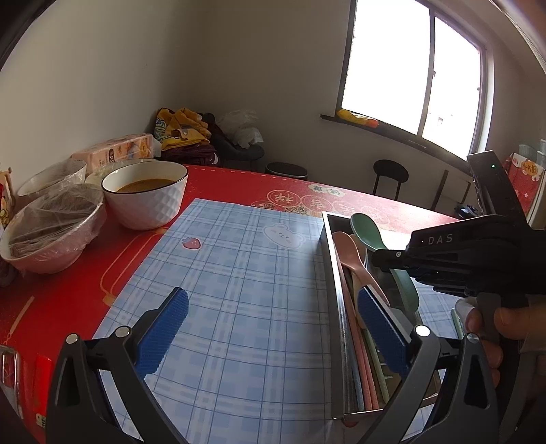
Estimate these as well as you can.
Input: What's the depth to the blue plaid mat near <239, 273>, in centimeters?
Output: around 24.3 cm
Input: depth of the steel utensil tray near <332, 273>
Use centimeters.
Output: around 20.8 cm
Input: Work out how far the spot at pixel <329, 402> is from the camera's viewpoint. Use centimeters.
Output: around 12.3 cm
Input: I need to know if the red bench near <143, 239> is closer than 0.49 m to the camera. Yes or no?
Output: yes
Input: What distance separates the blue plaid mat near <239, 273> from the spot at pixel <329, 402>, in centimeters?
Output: around 17.3 cm
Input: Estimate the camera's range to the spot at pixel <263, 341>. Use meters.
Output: around 0.172 m
